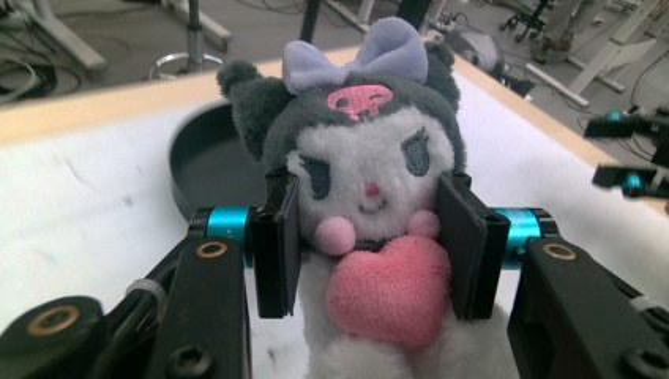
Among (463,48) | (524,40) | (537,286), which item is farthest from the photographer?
(524,40)

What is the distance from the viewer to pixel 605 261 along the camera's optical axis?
347mm

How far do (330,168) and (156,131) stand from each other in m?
0.27

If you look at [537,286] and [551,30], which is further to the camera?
[551,30]

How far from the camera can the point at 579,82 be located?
231.3 centimetres

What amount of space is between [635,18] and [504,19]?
4.254ft

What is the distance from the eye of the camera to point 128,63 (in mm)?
1359

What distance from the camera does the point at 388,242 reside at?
99 mm

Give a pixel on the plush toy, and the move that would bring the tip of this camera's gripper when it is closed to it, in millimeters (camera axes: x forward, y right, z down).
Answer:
(366, 169), offset (-15, 0, -13)

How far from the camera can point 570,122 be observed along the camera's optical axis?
2.12m

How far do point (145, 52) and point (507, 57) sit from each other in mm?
2430

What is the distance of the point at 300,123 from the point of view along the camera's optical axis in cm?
10.7

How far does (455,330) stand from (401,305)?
0.02 metres

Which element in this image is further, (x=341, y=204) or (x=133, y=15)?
(x=133, y=15)

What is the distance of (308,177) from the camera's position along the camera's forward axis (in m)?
0.10

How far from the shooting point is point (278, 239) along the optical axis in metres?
0.08

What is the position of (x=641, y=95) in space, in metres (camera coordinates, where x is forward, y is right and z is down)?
(2.617, 2.360, -0.724)

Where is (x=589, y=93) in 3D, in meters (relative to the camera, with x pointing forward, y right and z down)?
(2.481, 1.860, -0.699)
